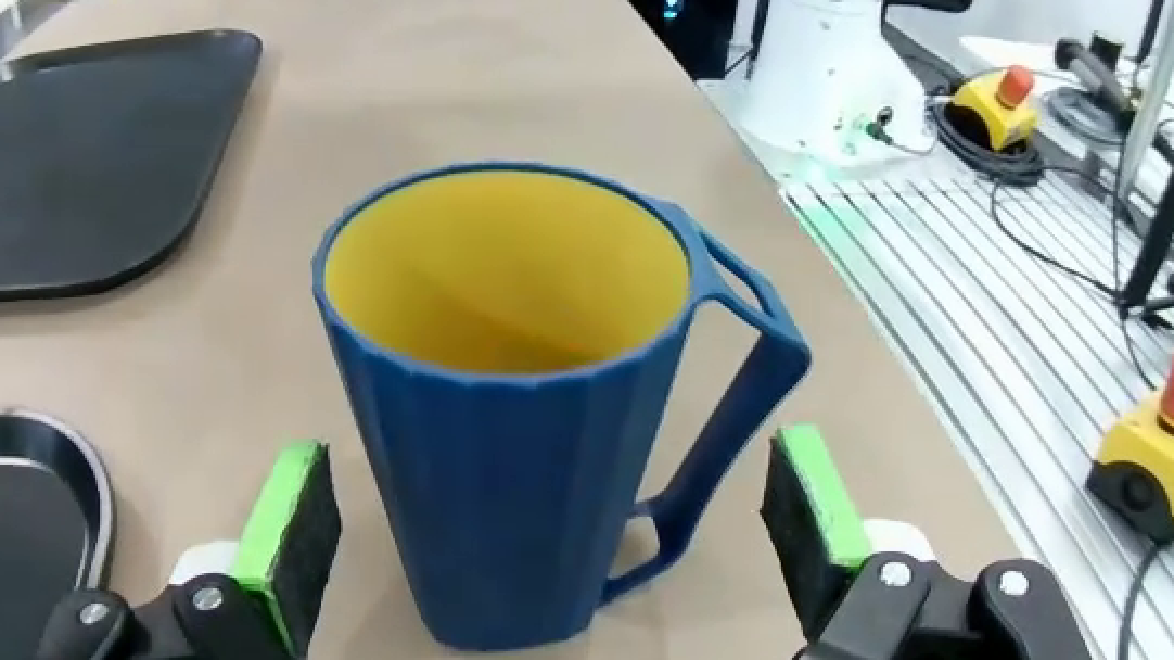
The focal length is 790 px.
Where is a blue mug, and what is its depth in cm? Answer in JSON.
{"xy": [511, 307], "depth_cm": 20.4}
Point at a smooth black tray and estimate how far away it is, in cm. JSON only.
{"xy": [57, 179], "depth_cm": 40.3}
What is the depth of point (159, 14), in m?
0.68
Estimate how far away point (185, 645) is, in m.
0.09
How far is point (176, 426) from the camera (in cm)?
26.1
